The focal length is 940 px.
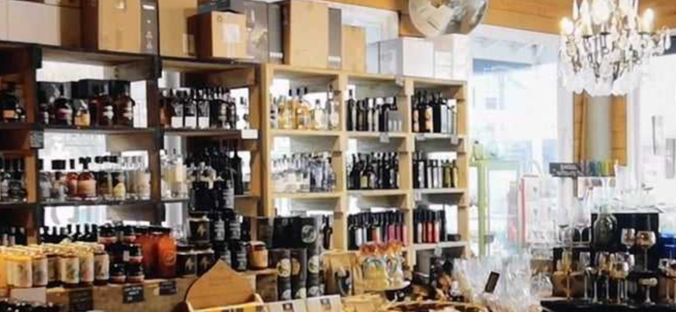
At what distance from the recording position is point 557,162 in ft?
21.1

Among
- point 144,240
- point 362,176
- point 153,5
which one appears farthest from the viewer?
point 362,176

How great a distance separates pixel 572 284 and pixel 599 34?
53.9 inches

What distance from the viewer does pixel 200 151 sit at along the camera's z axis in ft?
15.9

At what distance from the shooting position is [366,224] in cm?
544

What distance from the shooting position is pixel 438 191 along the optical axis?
579cm

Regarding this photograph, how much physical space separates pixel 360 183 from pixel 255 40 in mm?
1117

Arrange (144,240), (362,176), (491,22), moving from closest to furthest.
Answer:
(144,240) → (362,176) → (491,22)

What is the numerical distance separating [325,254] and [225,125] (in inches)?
56.6

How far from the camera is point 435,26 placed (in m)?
5.87

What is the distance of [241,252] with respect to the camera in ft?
10.6

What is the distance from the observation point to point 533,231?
560cm

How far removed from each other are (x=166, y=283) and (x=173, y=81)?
2.14 meters

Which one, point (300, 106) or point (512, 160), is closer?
point (300, 106)

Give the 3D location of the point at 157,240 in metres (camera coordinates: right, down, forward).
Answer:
(-0.59, 0.28, 3.03)

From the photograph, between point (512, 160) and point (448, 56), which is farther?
point (512, 160)

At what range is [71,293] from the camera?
9.00 feet

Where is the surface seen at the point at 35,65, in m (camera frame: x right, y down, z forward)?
(-1.26, -0.38, 3.90)

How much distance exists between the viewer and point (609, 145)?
7373mm

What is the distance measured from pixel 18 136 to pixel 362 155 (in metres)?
2.19

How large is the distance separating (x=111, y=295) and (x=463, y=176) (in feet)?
11.2

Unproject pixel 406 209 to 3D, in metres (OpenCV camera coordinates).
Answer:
(0.41, 0.32, 5.58)

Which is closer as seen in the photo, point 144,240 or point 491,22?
point 144,240
